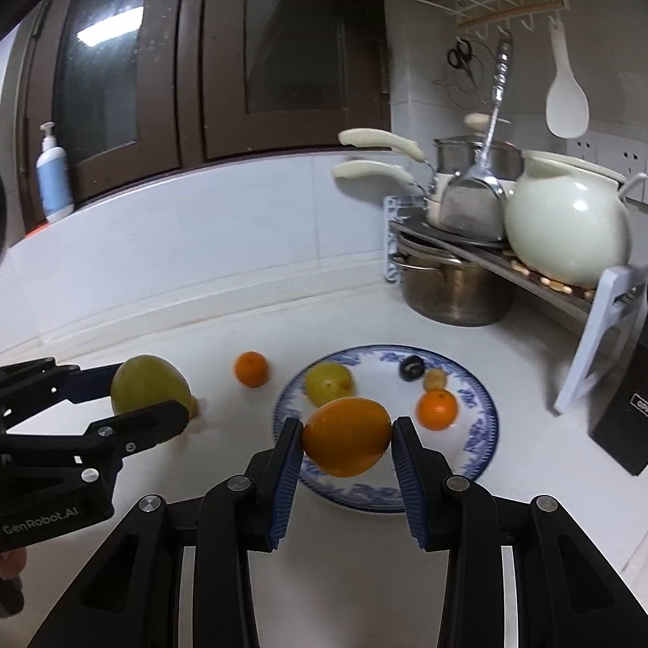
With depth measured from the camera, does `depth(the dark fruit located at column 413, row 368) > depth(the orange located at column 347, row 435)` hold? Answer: Yes.
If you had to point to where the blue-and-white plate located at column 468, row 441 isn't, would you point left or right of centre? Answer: Left.
